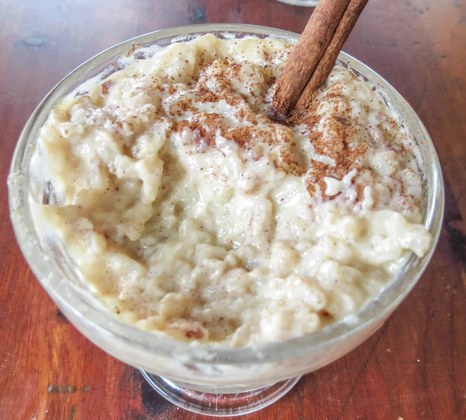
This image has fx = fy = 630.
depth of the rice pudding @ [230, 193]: 0.177 meters
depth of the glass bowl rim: 0.146 meters
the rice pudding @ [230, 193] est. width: 0.108 meters
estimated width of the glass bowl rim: 0.105 meters
